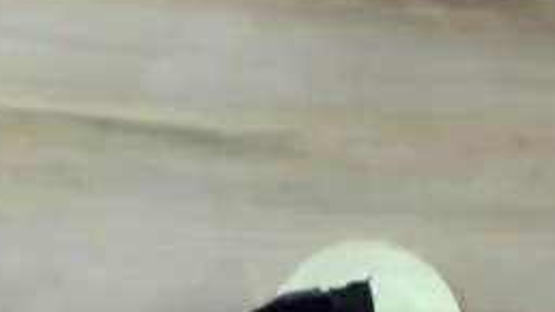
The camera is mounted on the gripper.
Estimate the distance between the camera and the surface at 463,171. Give it in mm. Return JSON. -> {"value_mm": 480}
How far away does the surface at 48,209 sit from the point where this was shot (mm)? Return JSON. -> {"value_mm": 469}
From this vantage point, how far off is the surface at 171,222 (mm)? Return JSON. -> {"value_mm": 467}
Along the viewing direction, how far away is the surface at 242,222 (mm)? Return JSON. -> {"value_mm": 468}
What's the as-the-crow-flies distance from the surface at 463,171 to the surface at 65,54 (mm)? Return JSON. -> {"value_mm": 251}
how far away is the surface at 65,54 from the camera in this shot
Give it in mm. Return JSON. -> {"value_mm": 499}
I'd like the distance from the camera to the surface at 379,231. Give it in mm. Return JSON. -> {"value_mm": 468}
